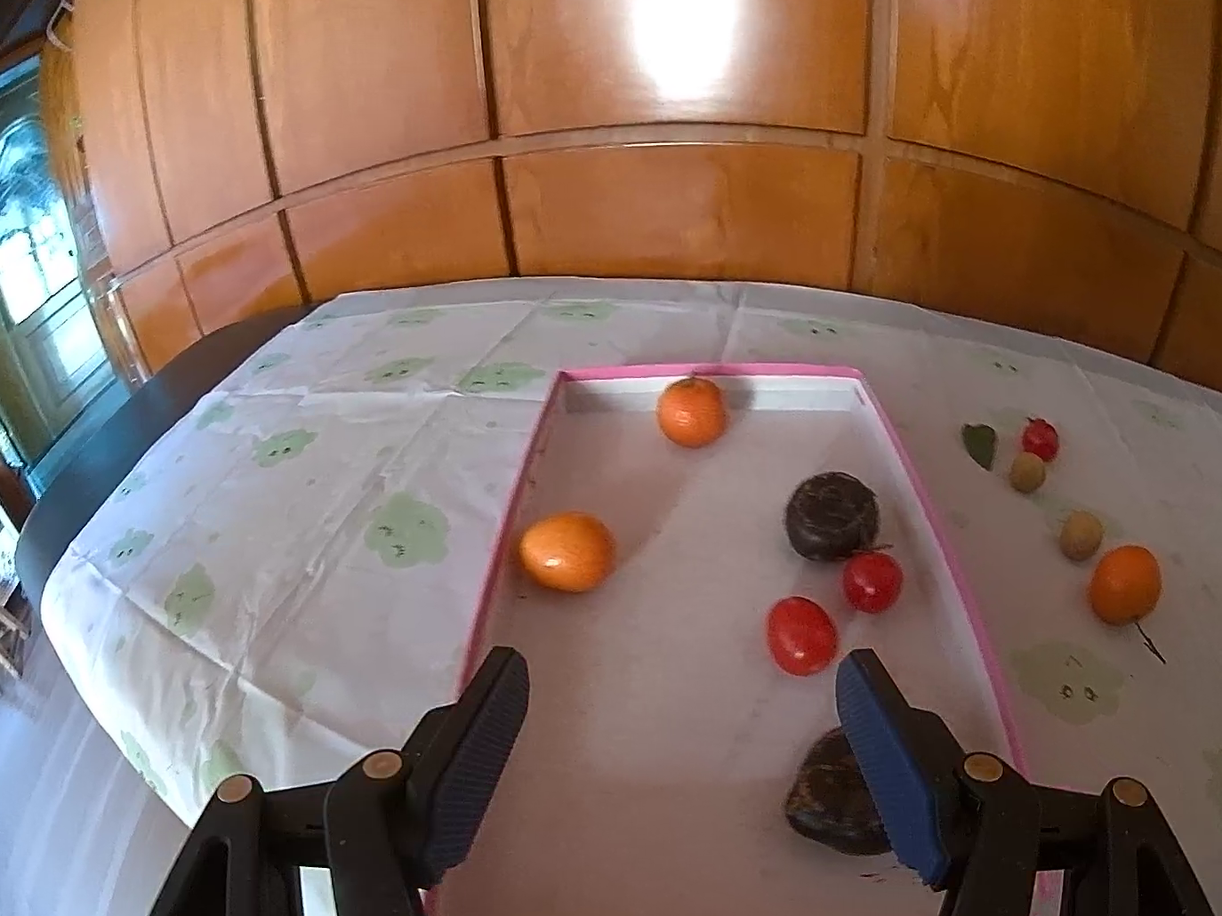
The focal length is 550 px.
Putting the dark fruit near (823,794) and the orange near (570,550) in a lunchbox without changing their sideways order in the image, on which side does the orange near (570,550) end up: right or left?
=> left
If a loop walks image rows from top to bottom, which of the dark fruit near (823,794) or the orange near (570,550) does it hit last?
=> the dark fruit
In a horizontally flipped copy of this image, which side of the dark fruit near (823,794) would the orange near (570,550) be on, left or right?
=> right
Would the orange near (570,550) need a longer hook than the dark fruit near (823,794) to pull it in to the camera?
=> yes
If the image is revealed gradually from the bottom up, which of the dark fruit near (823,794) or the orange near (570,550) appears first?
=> the dark fruit
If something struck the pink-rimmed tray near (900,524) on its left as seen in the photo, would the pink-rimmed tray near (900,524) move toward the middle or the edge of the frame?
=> the edge
